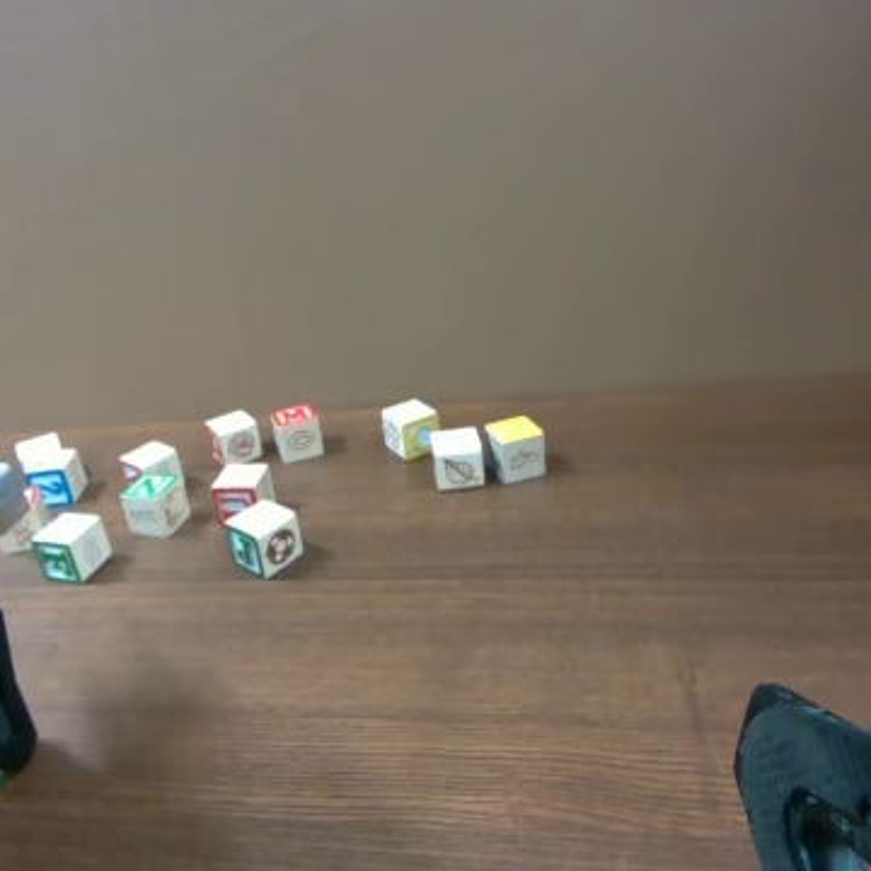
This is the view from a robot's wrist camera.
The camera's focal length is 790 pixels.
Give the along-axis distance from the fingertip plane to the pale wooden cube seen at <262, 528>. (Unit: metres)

approximately 0.308 metres

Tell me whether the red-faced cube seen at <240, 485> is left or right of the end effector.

left

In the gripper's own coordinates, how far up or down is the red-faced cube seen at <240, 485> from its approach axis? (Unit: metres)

down 0.161 metres

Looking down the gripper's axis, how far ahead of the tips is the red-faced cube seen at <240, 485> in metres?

approximately 0.359 metres

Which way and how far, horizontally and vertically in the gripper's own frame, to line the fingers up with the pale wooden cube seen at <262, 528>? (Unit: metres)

left 0.057 metres, down 0.161 metres

